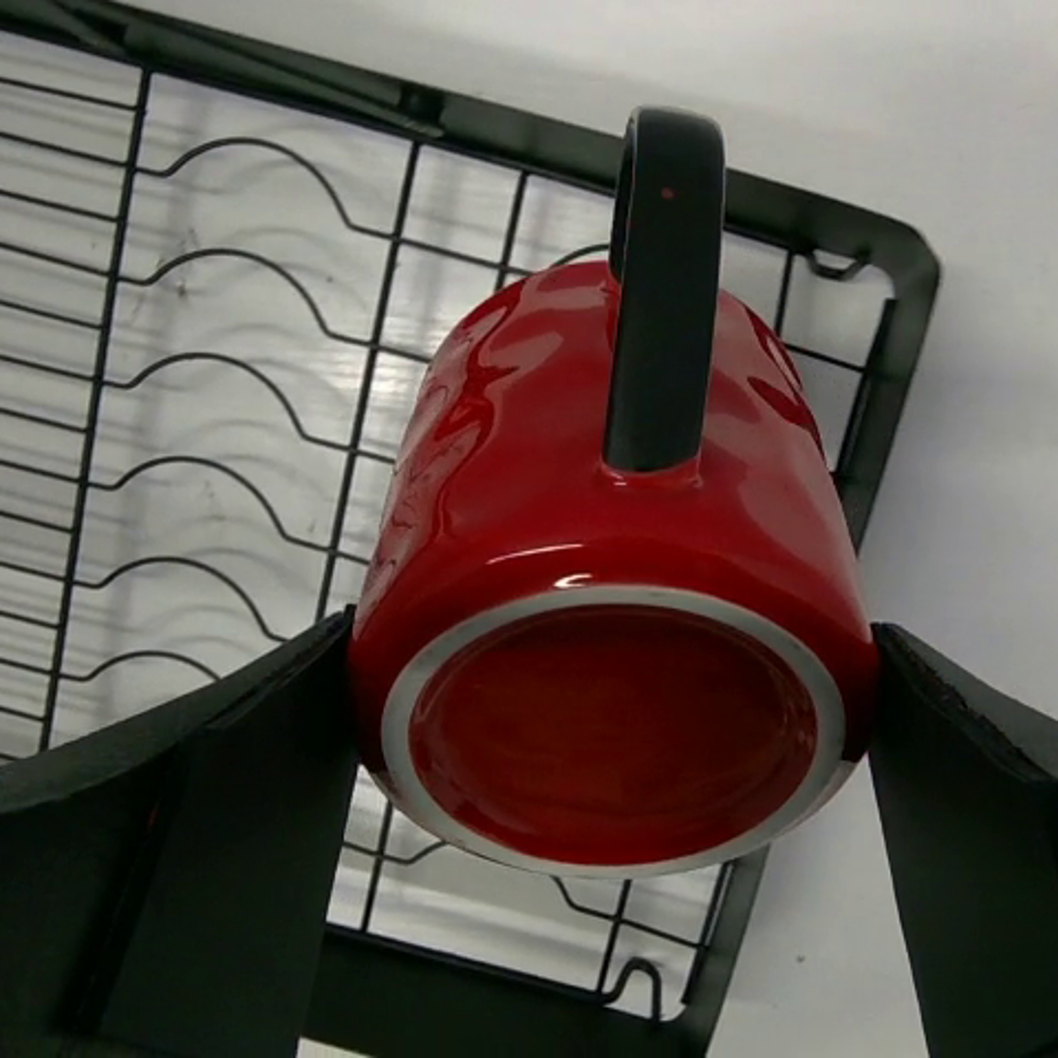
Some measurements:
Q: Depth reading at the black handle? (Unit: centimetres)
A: 11.3 centimetres
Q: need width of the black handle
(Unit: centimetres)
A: 1.3 centimetres
